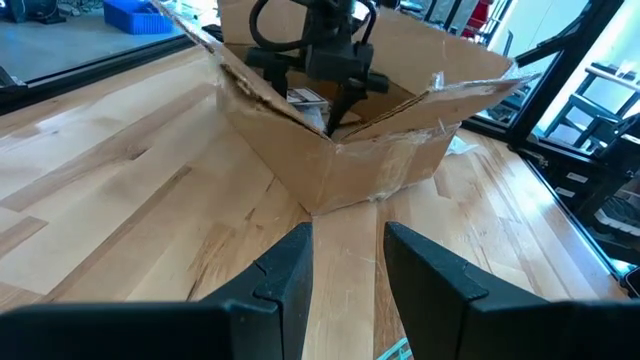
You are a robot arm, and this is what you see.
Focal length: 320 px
Pick the nearer of the spot at (601, 84) and the box at pixel (330, 170). -> box at pixel (330, 170)
What's the as-the-crow-flies distance from the spot at (601, 84) to the box at pixel (330, 170)? Measure in cm. Round it. Just the number. -> 263
Depth to the spot at (543, 289), please. Measure in cm. Round it. Just the number. -> 35
How far away from the viewer does the spot at (368, 166) sit? Measure in cm. Round it. Just the number. -> 32
Which one is deeper in the image, the spot at (254, 231) or the spot at (403, 241)? -> spot at (254, 231)
Checking: how far is the spot at (469, 232) from my camera right now? Measure in cm. Round it. Just the number. -> 40
need distance the spot at (543, 289) to the spot at (448, 167)
Measure in cm. Round it. Just the number. -> 25
how far is it the spot at (469, 232) to the spot at (403, 241)
Measure in cm. Round it. Just the number. -> 36
